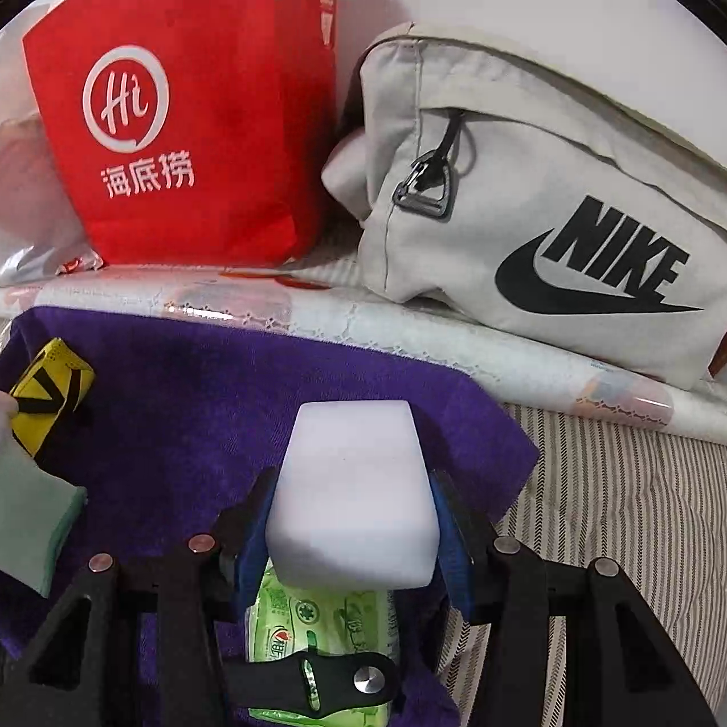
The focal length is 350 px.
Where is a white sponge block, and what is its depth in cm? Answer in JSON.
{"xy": [351, 521], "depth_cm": 9.5}
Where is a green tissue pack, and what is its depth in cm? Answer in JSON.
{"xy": [288, 621], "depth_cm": 10.6}
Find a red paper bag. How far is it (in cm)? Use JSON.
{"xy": [190, 117], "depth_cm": 15.0}
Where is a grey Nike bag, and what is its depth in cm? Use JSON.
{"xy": [503, 191], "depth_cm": 14.5}
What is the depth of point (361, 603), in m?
0.104
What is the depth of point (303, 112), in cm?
17.0
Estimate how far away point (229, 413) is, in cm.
18.1
